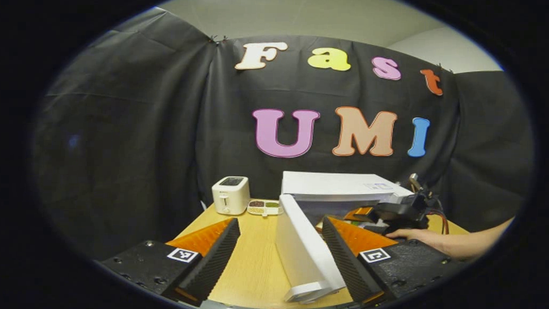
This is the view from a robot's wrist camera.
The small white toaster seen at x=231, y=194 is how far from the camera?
63.6 cm
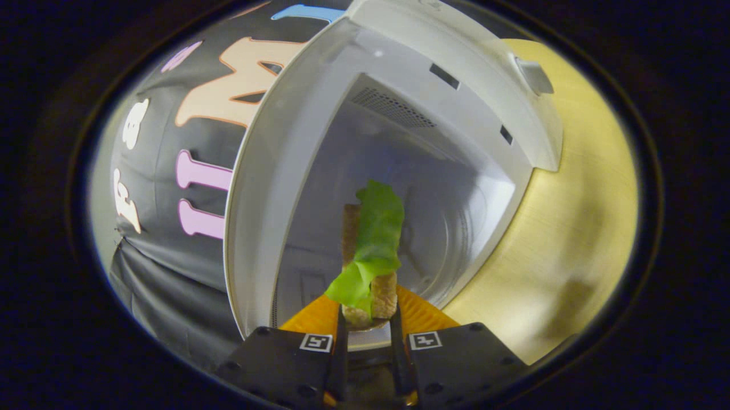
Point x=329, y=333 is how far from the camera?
7.1 cm
